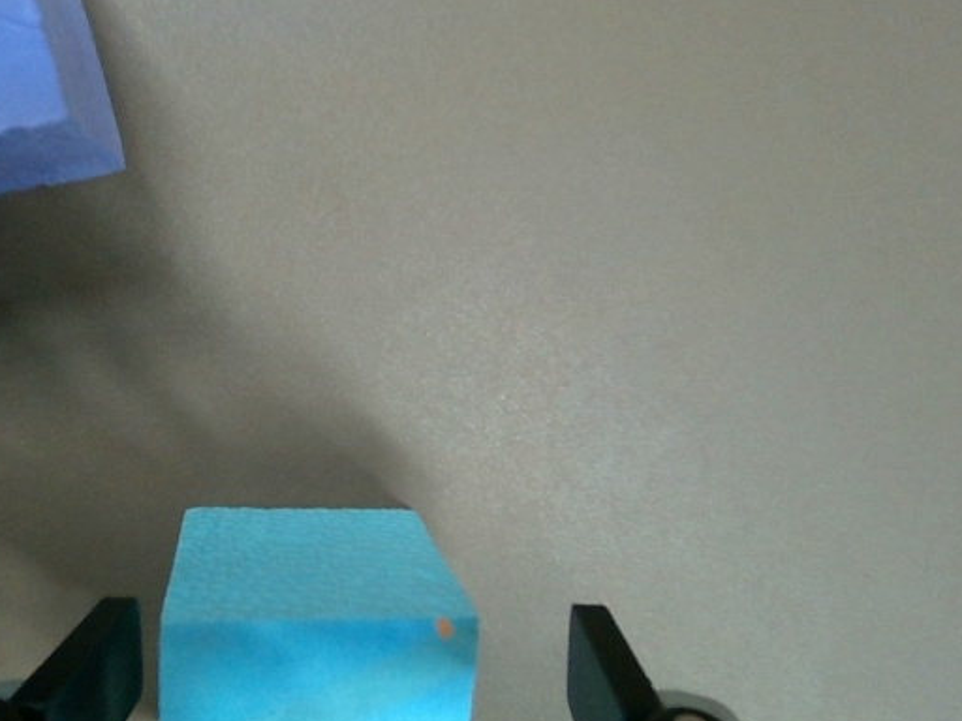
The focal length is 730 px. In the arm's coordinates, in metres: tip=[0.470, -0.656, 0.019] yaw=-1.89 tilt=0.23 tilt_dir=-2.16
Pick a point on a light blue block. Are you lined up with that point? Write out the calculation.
Light blue block: pixel (312, 656)
Spot straight below the gripper: (356, 639)
Gap right in the picture ≈ -0.013 m
Gap up in the picture ≈ 0.017 m (measured in the arm's xy plane; from this camera angle, the point appears below the landing spot)
Picture right, in the arm's axes = (cos(yaw), sin(yaw)) = (cos(-1.89), sin(-1.89)) = (-0.314, -0.949)
Picture up, in the arm's axes = (-sin(yaw), cos(yaw)) = (0.949, -0.314)
Move = gap right × picture right + gap up × picture up = -0.013 × (-0.314, -0.949) + 0.017 × (0.949, -0.314) = (0.020, 0.007) m
Target = tip + move = (0.470, -0.656) + (0.020, 0.007) = (0.490, -0.649) m
Distance to move = √(0.020² + 0.007²) = 0.021 m
Lined up (within 0.02 m)? 0.021 ≥ 0.02, so no
